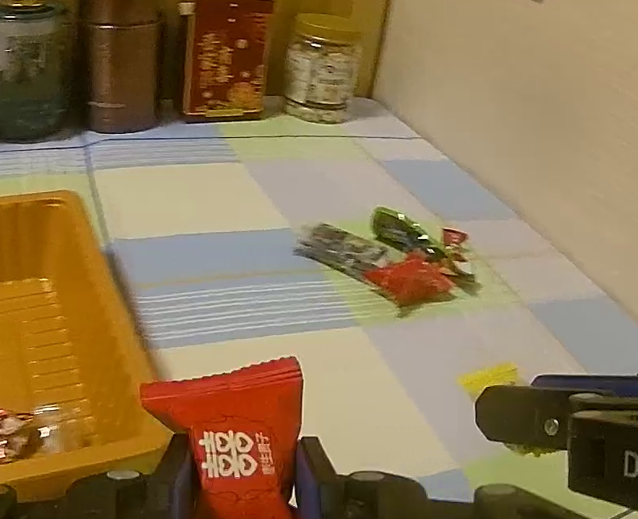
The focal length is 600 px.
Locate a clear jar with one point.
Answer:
(323, 67)

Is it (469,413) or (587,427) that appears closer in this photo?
(587,427)

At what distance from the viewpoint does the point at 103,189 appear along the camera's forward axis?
58.5cm

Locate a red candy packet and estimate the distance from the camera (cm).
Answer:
(236, 470), 13.9 cm

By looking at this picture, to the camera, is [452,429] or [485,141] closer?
[452,429]

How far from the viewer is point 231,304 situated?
0.466 meters

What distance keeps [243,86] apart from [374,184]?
0.722 ft

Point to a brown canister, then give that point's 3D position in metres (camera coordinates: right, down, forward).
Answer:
(121, 51), at (-0.227, -0.250, 0.657)

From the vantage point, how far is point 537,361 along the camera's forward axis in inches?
18.63

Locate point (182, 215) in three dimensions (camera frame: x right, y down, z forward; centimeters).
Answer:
(-12.9, -4.3, 56.6)

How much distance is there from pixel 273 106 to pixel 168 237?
1.267ft

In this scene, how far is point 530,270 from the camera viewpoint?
0.594 metres

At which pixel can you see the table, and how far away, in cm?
(344, 384), 41.4 cm

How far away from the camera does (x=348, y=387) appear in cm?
41.1

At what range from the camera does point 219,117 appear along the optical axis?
30.31 inches

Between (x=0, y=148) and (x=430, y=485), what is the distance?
23.04 inches

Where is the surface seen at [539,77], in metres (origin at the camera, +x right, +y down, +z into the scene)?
(0.258, -0.212, 0.648)

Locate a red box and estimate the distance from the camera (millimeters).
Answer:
[226, 59], 726 millimeters

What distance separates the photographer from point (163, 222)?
0.553 metres

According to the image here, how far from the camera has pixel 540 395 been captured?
0.546 feet

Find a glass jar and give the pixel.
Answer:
(22, 71)

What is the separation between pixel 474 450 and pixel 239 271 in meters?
0.242

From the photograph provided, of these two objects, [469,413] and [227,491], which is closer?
[227,491]
